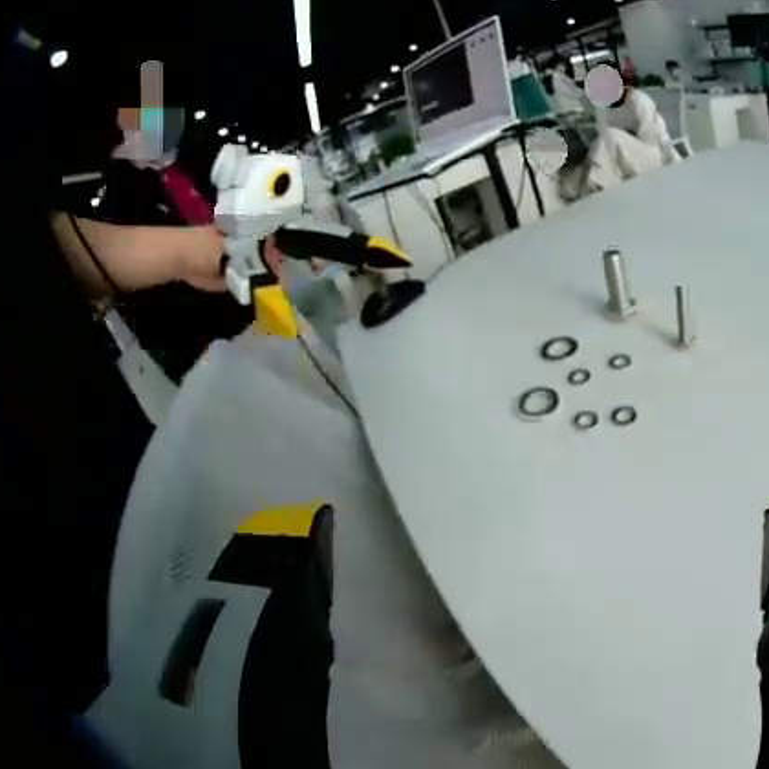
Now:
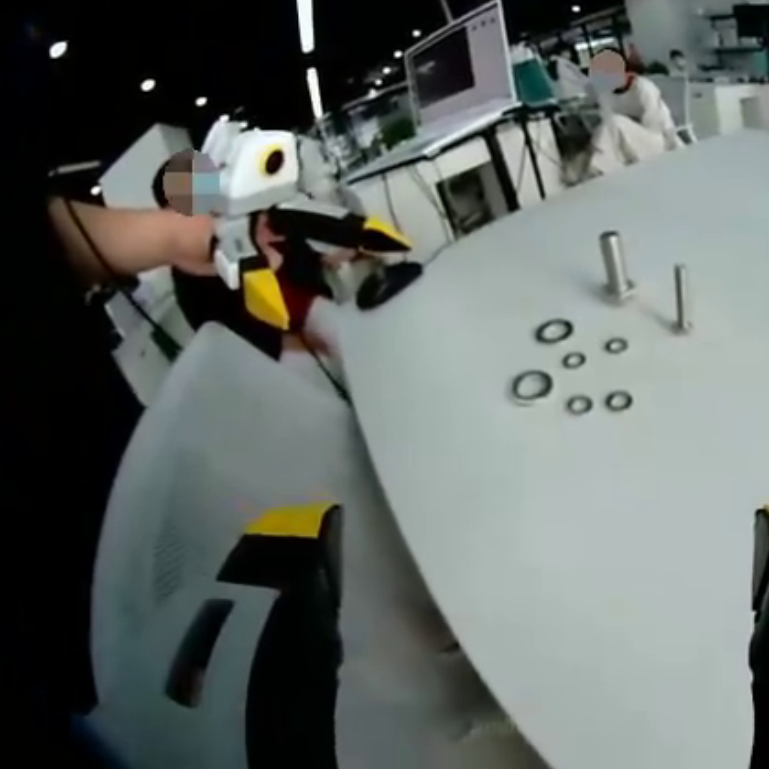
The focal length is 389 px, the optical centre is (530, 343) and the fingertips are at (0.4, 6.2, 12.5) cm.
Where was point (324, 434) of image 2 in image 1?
[334, 450]
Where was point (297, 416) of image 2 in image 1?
[306, 433]
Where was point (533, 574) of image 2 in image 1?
[544, 583]
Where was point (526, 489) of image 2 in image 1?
[535, 502]
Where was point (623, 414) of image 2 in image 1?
[628, 428]
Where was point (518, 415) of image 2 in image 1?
[525, 431]
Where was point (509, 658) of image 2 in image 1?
[522, 665]
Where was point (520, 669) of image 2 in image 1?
[533, 675]
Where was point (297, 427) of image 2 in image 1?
[307, 443]
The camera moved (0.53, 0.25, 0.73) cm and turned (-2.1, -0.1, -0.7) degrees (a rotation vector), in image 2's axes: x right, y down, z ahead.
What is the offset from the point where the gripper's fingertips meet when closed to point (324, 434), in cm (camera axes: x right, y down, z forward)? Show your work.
In image 1: (334, 450)
Lens distortion: too large to triangulate
Depth ≈ 30.6 cm
Right of the camera ≈ -18.4 cm
Down from the camera ≈ 8.2 cm
Offset = (right, down, depth) - fingertips = (-18.4, 8.2, 30.6) - (0.4, 6.2, 12.5) = (-18.8, 2.0, 18.1) cm
Between the fingers? no
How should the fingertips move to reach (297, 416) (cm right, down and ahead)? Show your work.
In image 1: (306, 433)
Lens distortion: too large to triangulate
Depth ≈ 29.1 cm
Right of the camera ≈ -20.3 cm
Down from the camera ≈ 6.4 cm
Offset = (right, down, depth) - fingertips = (-20.3, 6.4, 29.1) - (0.4, 6.2, 12.5) = (-20.7, 0.2, 16.6) cm
Between the fingers? no
